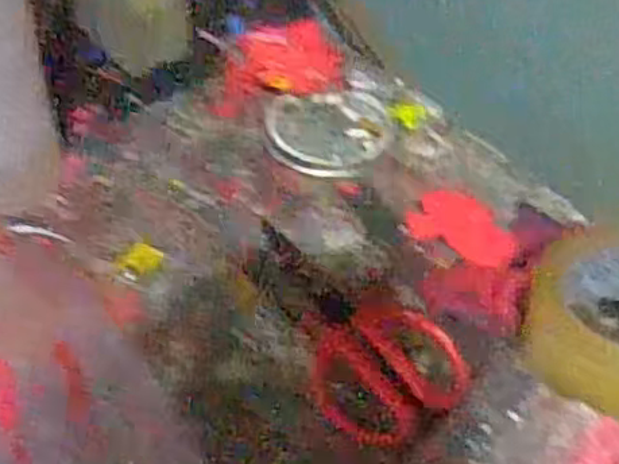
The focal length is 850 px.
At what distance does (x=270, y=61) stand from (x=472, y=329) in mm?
290

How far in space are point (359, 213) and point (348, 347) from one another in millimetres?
118

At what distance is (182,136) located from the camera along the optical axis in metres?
0.664

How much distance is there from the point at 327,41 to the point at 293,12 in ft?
0.119

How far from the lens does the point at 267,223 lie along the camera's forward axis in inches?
24.00

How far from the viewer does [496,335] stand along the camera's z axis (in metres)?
0.521

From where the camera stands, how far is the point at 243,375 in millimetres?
513

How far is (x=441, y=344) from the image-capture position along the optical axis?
525 millimetres

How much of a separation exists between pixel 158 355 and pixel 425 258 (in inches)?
7.50

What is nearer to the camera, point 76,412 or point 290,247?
point 76,412

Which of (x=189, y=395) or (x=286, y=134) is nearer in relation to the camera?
(x=189, y=395)

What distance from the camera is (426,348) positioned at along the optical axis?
525mm

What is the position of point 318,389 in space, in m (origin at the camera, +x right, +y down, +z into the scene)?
(0.006, 0.094, 0.509)

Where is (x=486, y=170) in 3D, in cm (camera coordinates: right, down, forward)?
(13.6, -4.7, 65.1)

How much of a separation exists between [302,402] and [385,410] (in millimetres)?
48

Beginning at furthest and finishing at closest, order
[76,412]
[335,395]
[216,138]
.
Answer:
1. [216,138]
2. [335,395]
3. [76,412]

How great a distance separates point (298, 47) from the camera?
704mm

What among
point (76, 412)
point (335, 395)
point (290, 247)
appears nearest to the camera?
point (76, 412)

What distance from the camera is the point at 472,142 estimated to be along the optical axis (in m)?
0.684

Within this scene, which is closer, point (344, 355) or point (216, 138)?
point (344, 355)

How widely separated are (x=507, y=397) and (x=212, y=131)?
31.4 cm

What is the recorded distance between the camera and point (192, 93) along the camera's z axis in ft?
2.260

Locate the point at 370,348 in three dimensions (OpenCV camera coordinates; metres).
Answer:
(0.038, 0.073, 0.531)
